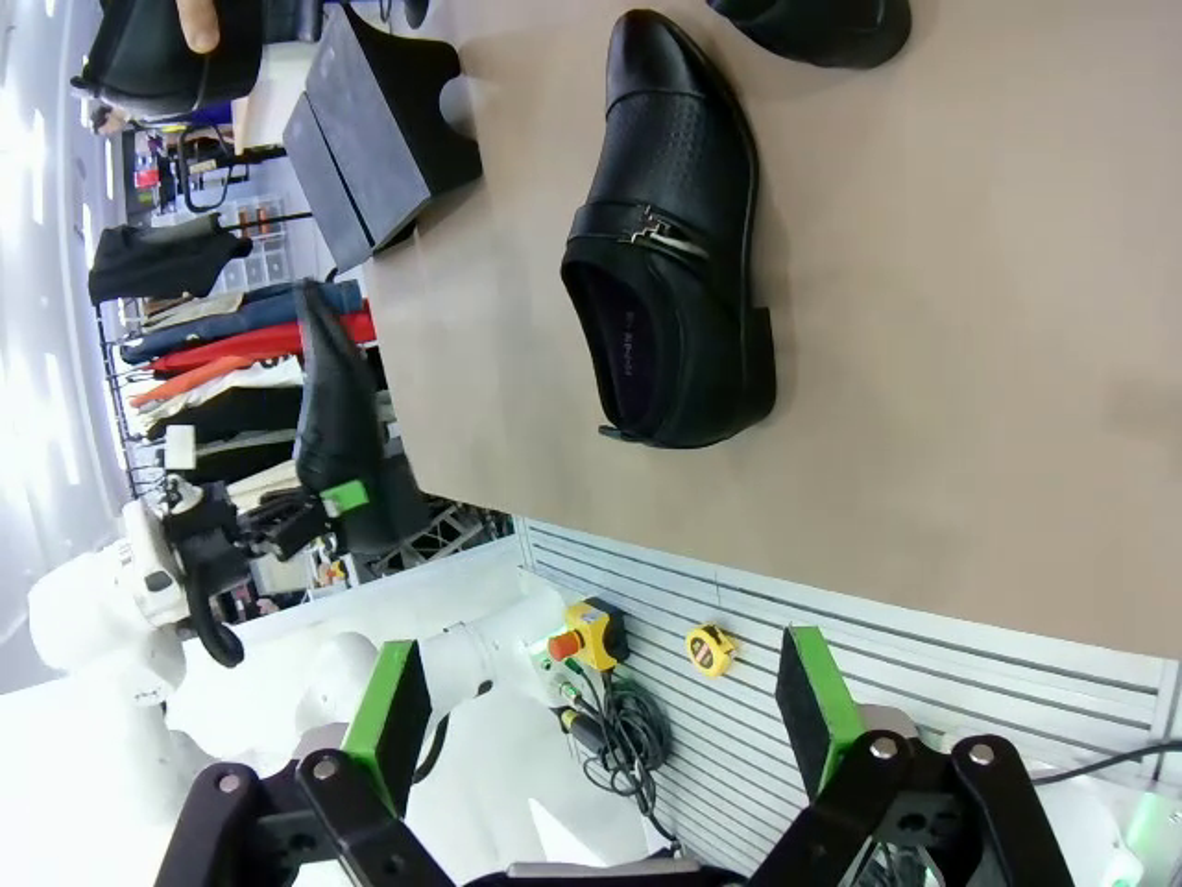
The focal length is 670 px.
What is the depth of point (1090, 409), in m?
0.233
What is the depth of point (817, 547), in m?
0.399
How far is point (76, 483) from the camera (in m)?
4.143
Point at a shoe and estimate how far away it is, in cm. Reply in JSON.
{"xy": [658, 244], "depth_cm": 33.9}
